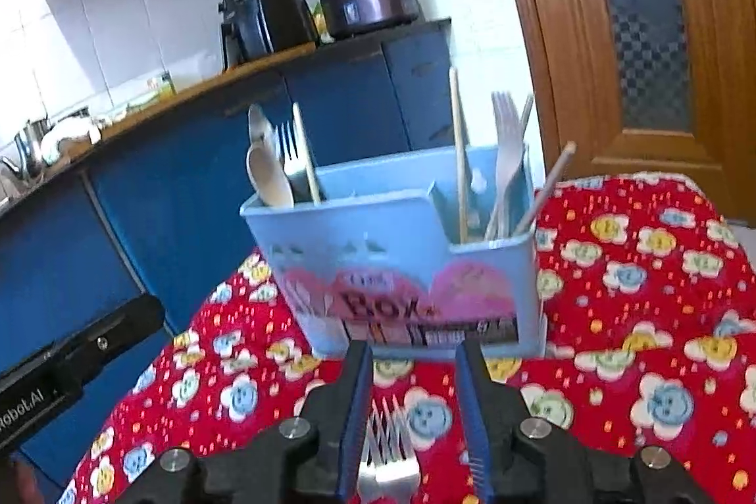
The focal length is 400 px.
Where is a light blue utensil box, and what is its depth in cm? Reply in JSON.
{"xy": [368, 264], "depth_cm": 23.9}
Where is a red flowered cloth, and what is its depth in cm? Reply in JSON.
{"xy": [671, 350], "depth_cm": 21.2}
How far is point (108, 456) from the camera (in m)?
0.246
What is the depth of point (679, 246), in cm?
30.9
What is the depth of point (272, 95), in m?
0.763
